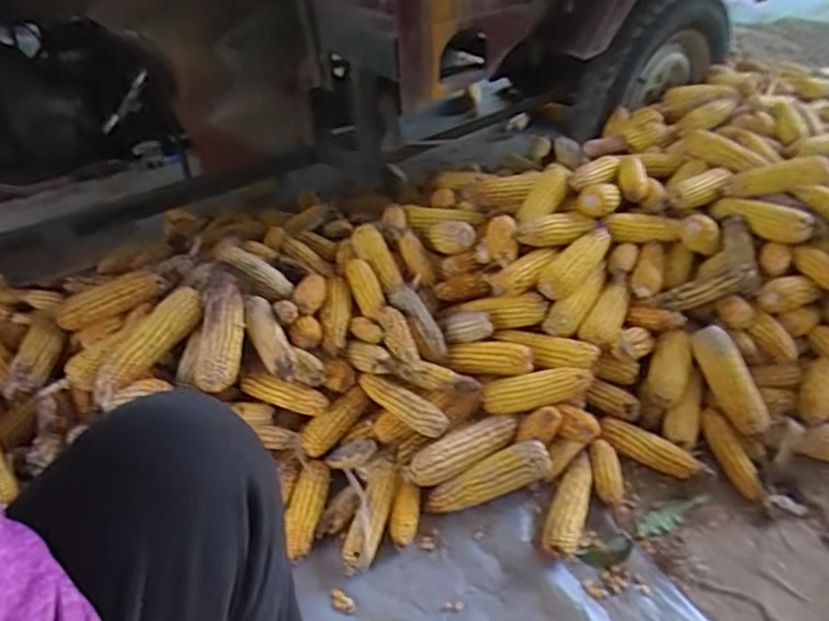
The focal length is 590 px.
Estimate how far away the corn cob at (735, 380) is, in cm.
75.5
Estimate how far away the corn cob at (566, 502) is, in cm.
72.1
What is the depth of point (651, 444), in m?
0.747
